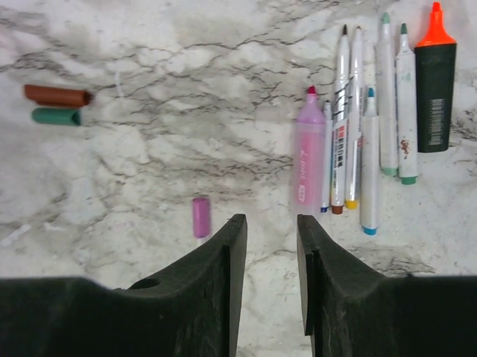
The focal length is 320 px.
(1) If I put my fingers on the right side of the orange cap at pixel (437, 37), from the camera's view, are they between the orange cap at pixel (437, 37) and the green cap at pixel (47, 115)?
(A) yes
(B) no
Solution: B
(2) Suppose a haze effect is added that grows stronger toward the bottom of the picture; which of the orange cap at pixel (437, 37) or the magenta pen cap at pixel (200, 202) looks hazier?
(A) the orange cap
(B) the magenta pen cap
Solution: B
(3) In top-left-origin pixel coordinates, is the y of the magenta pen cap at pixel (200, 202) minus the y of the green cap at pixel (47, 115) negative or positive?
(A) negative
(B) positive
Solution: B
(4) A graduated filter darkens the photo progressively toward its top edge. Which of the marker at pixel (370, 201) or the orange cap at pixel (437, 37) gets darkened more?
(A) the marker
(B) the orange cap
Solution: B
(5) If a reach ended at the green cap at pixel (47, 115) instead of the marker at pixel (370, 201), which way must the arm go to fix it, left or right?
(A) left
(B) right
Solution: B
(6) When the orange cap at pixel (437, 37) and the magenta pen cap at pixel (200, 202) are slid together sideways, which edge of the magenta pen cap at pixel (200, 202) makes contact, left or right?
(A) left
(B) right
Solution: B
